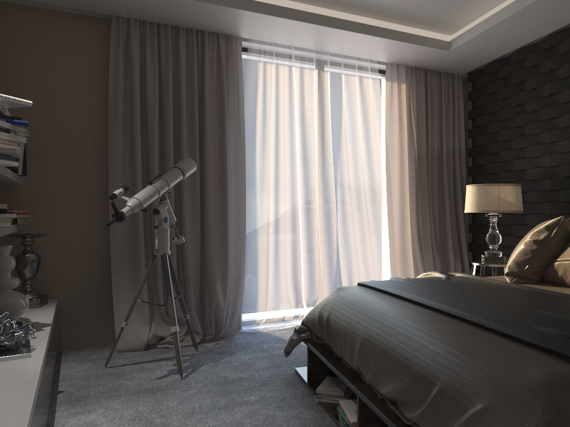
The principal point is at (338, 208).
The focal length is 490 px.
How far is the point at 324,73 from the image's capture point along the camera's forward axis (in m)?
4.53

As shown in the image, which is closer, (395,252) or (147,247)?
(147,247)

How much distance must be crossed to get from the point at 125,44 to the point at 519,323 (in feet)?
11.3

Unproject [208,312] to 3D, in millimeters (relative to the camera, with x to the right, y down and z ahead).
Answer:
(-1050, 839, 3941)

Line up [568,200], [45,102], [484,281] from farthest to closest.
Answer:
[568,200]
[45,102]
[484,281]

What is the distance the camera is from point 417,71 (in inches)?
198

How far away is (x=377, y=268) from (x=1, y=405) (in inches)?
141

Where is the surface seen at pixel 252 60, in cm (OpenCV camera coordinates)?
(-74, -128, 422)

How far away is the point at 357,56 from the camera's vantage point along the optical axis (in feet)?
15.3

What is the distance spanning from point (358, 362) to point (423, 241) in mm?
2953

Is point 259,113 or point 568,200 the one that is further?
point 259,113

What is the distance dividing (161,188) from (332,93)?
6.76 feet

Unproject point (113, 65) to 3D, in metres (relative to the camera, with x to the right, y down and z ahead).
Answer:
(-1.70, -1.08, 3.69)

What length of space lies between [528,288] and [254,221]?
2499mm

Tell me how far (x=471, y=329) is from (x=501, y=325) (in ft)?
0.36

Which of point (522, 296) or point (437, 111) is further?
point (437, 111)

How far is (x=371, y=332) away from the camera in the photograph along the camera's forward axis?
6.95ft

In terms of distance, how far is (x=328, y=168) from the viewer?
4.53 m

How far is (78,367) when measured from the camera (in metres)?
3.20

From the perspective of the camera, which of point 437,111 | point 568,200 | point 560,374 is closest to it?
point 560,374

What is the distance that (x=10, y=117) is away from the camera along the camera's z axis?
2581 millimetres

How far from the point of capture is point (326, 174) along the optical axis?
4.54 metres

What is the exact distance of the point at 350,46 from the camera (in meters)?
4.39
